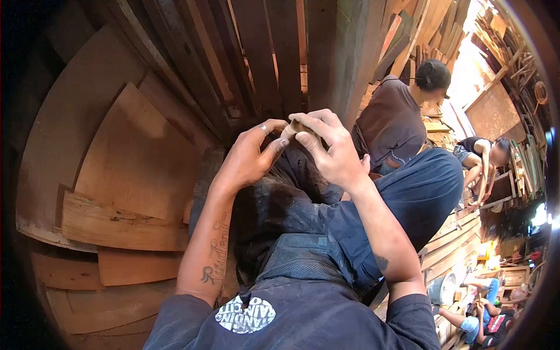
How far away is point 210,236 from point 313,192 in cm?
37.8

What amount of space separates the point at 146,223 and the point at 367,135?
1062 millimetres

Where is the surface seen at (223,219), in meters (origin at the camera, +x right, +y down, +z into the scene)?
(-0.099, 0.075, 0.273)

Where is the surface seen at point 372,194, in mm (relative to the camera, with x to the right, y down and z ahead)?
(145, 34, 267)

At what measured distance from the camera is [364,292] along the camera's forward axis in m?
0.375

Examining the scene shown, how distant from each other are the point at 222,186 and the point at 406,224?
0.346m

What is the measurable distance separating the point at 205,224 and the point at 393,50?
6.320 ft

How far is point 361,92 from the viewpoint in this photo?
4.483 ft

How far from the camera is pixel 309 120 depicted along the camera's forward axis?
0.890 feet

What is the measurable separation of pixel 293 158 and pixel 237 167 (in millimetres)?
287

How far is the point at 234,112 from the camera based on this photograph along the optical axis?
103.0 cm

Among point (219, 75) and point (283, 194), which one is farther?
point (219, 75)

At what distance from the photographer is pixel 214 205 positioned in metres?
0.260

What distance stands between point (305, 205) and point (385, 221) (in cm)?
20.8

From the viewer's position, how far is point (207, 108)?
0.749m

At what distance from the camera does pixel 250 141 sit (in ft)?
0.903

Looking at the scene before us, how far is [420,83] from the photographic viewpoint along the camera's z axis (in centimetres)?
55.4

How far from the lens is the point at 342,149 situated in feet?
0.835

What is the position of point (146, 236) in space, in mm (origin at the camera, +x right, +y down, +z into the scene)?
(-384, 176, 368)
